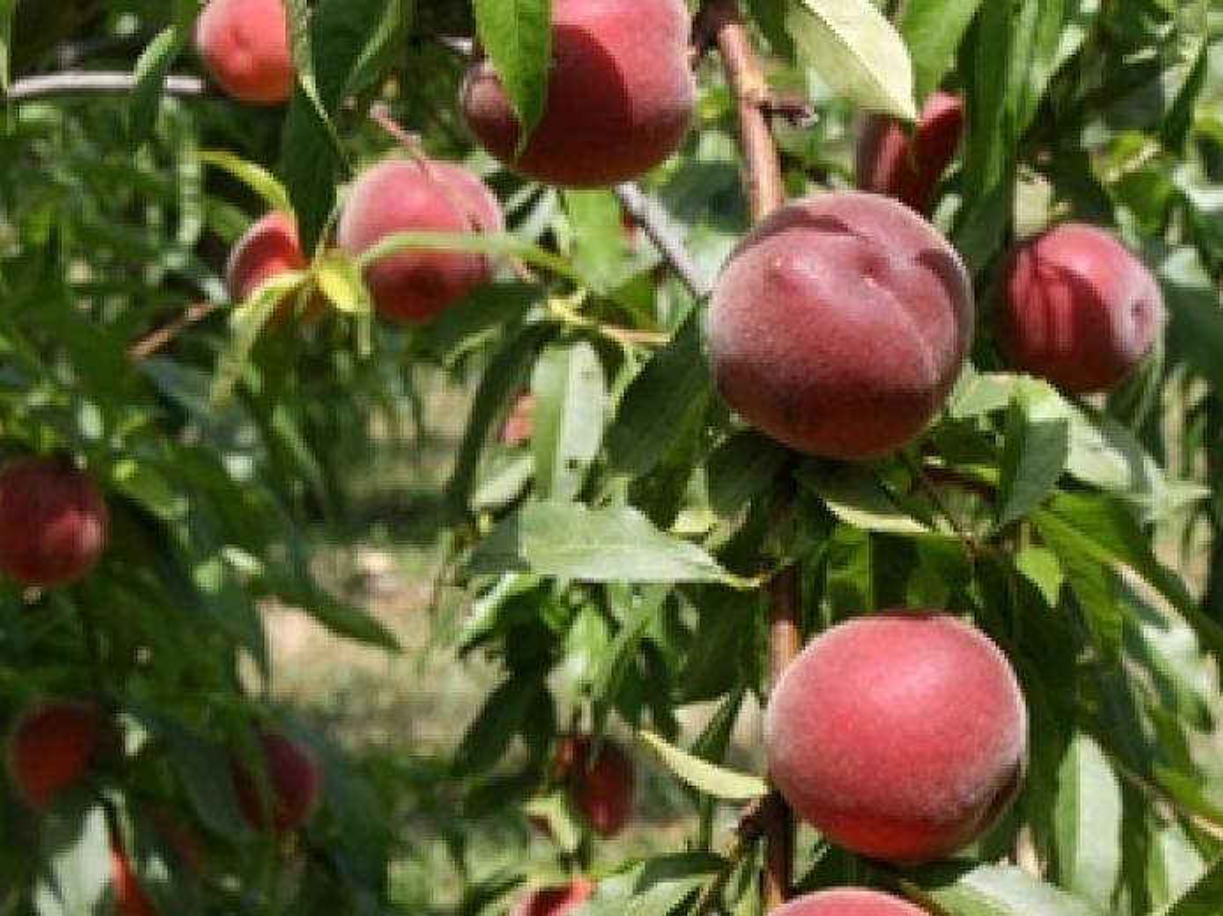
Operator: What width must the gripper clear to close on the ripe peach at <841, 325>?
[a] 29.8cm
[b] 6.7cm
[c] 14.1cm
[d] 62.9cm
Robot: b
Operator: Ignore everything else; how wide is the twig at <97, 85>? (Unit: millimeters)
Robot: 9mm
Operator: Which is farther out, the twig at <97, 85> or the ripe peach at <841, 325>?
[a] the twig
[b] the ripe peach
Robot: a
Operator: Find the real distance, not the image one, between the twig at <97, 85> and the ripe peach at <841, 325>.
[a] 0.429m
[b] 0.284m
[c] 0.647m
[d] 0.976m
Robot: c
